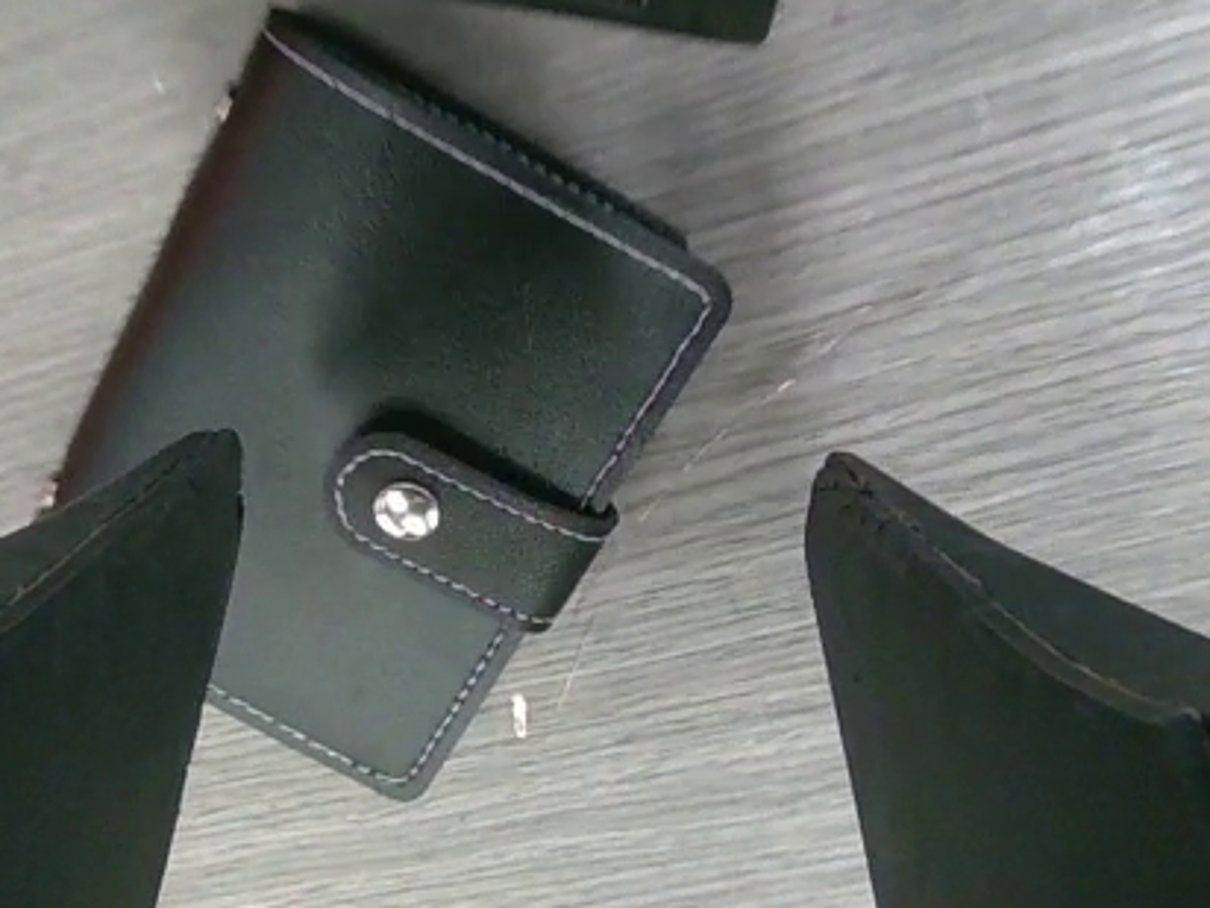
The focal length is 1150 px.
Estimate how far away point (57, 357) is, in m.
0.196
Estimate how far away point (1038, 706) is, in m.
0.082
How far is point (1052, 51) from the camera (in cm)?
16.3
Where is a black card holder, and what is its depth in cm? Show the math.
Location: (439, 330)
Edge pixels: (142, 295), (603, 542)
Span in pixels = √((603 - 142)² + (542 - 295)²) = 523 px
Physical span ≈ 7.9 cm
Depth = focal length × physical span / span in pixels = 1150 × 7.9 / 523 = 17.4 cm
